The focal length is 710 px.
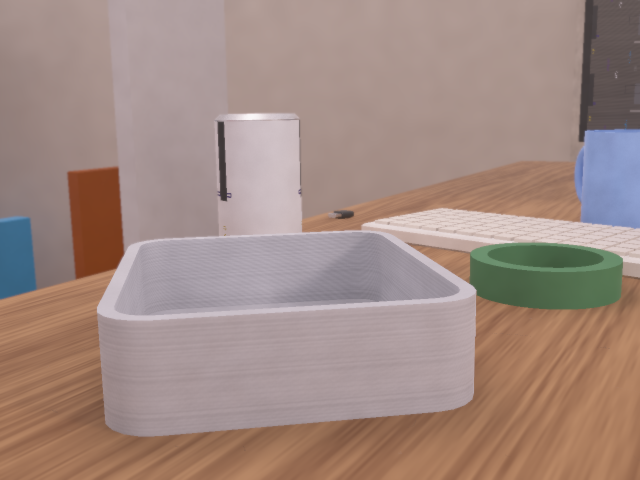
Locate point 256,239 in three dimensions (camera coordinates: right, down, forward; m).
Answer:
(-0.040, 0.000, 0.448)

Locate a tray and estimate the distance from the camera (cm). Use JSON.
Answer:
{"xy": [285, 344], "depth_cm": 28.2}

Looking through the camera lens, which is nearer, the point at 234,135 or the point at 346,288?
the point at 346,288

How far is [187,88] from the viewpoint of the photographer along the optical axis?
2009mm

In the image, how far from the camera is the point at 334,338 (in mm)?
285

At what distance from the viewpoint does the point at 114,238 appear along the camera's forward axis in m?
2.497

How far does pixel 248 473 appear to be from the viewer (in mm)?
250

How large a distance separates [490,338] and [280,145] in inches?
8.85

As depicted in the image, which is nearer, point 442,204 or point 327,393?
point 327,393

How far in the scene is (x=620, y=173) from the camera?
0.648 metres

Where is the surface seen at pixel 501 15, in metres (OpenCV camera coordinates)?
(1.100, -1.360, 4.331)

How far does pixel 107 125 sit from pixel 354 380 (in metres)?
3.758

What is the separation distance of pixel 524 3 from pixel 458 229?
4.141 metres

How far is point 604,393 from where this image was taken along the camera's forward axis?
0.314 metres

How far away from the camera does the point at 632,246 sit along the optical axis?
551mm

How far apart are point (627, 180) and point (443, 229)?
173 millimetres

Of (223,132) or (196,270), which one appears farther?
(223,132)

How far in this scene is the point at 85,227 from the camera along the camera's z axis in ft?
7.813

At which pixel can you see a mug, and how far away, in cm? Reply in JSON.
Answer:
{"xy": [609, 178], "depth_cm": 65.4}
